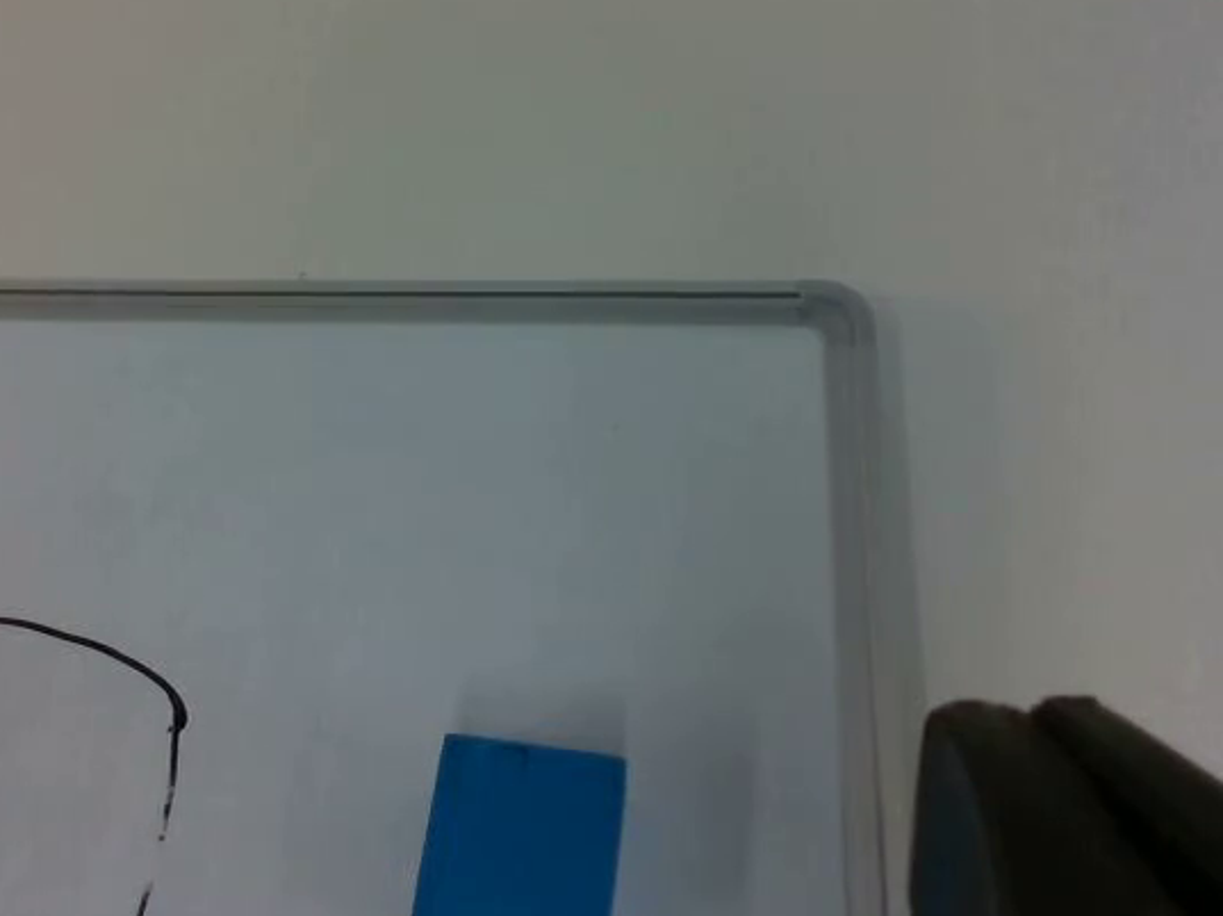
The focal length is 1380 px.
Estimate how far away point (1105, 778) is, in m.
0.102
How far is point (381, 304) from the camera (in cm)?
49.8
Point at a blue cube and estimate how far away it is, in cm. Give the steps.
Location: (518, 837)
Endpoints: (426, 831), (619, 855)
Size in the image = sqrt((619 - 426)^2 + (855 - 831)^2) = 194 px
Actual size: about 4.9 cm
Distance from the camera = focal length * actual size / size in the image = 1380 * 4.9 / 194 = 34.9 cm
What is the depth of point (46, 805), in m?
0.428
